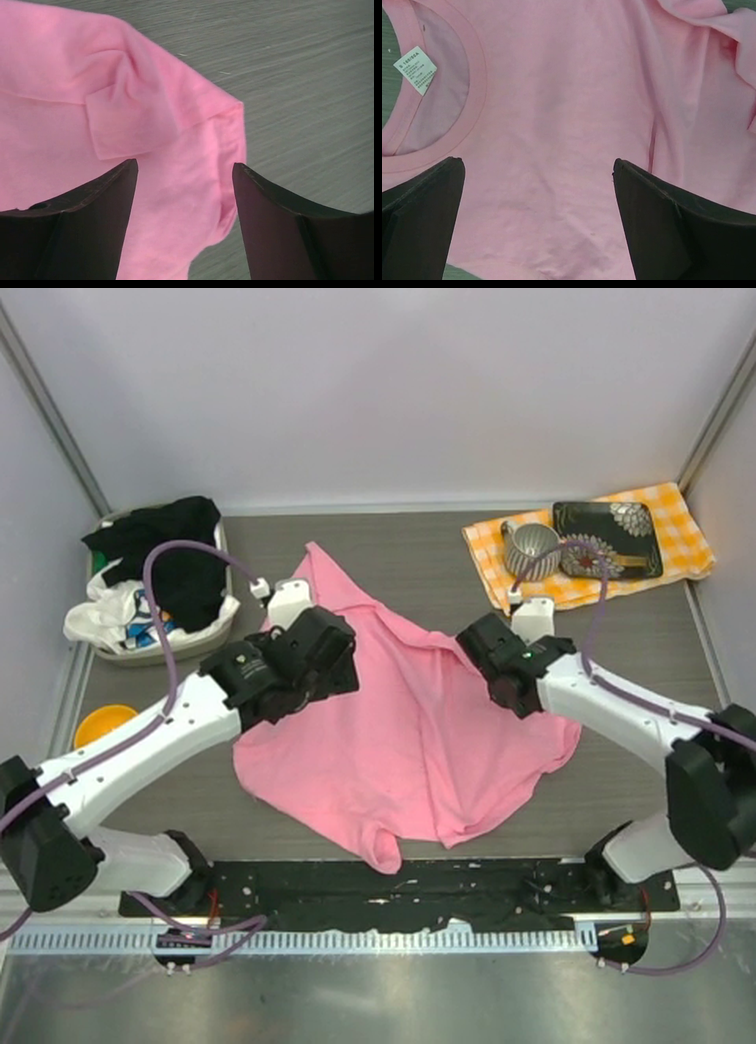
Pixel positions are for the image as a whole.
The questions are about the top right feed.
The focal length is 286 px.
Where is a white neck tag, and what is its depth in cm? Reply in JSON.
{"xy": [416, 69], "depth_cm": 28.5}
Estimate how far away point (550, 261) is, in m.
0.328
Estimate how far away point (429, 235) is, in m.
0.104
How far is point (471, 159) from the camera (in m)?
0.304
